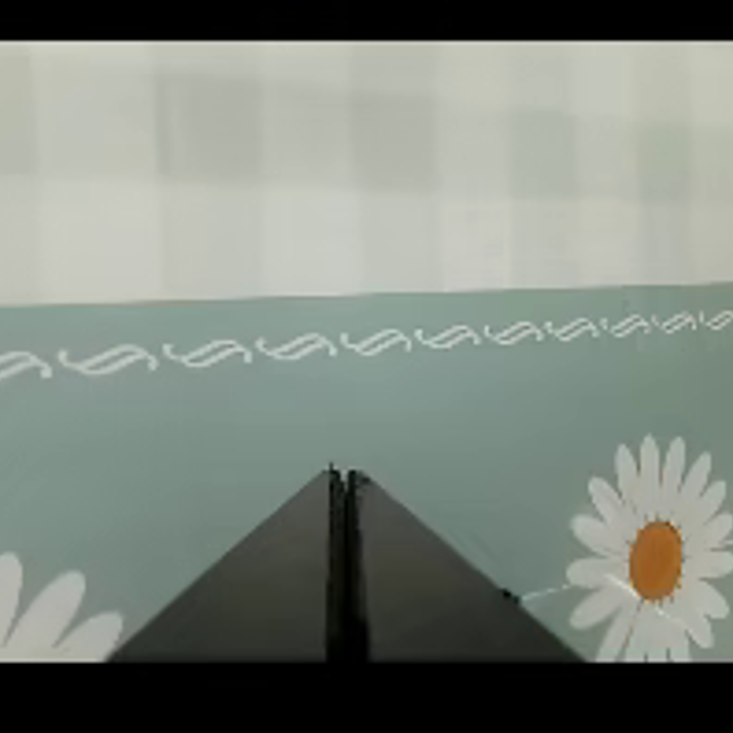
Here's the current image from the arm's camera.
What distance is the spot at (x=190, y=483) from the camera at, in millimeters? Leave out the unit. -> 302
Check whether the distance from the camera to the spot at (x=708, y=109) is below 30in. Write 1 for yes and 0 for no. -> 1
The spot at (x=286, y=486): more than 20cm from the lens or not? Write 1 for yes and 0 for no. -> 1
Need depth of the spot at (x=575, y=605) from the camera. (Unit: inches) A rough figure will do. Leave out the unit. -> 16
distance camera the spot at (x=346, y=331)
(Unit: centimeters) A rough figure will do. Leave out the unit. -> 33
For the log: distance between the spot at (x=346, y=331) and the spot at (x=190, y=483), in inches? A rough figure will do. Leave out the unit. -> 3
